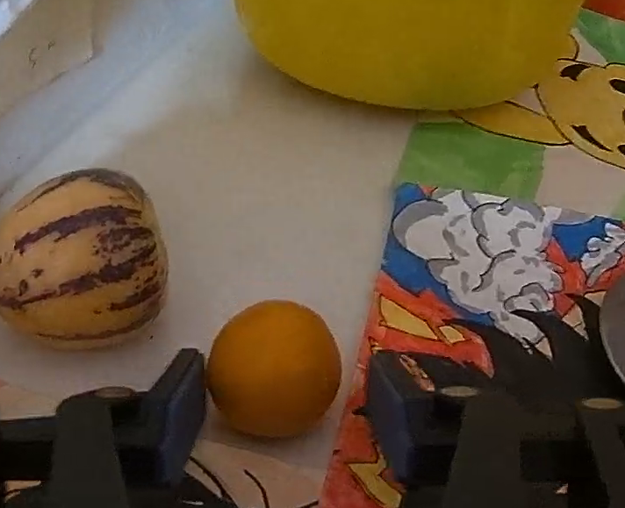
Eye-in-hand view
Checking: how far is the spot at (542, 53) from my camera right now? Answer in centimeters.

about 27.1 cm

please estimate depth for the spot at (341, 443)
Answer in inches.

about 6.3 in

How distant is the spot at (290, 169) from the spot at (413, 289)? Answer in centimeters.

about 7.6 cm

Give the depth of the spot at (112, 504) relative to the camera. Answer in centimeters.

about 6.9 cm

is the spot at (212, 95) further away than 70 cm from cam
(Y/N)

N

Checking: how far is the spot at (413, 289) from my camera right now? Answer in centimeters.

about 20.5 cm

